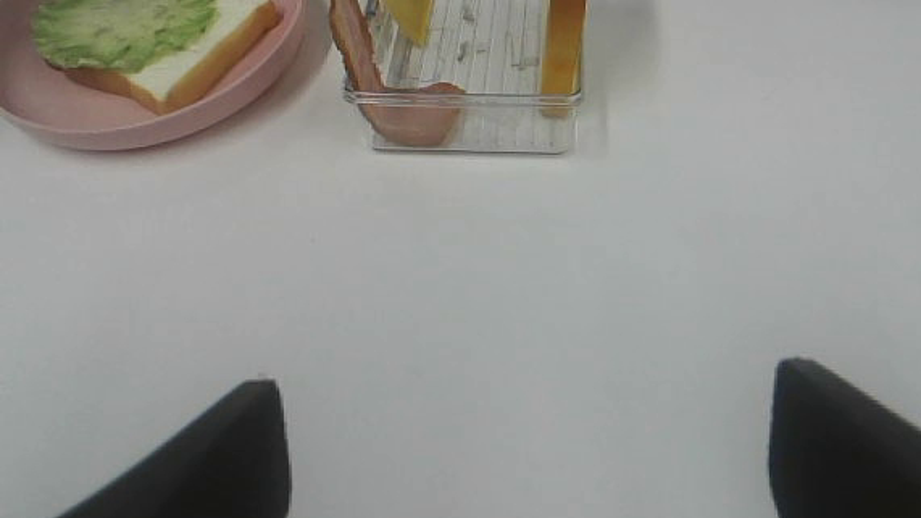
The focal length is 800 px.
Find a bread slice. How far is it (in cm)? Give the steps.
Pixel: (178, 79)
Edges: (116, 93), (275, 9)
Span in the image = √((275 − 116)² + (93 − 9)²) = 180 px
True span ≈ 11.0 cm
Distance = focal length × true span ÷ span in the image = 800 × 11.0 ÷ 180 = 48.9 cm
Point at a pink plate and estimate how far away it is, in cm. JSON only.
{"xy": [62, 112], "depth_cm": 49.1}
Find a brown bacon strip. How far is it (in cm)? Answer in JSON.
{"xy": [407, 125], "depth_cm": 46.1}
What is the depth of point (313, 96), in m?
0.505
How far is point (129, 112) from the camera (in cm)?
49.1
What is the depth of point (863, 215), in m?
0.434
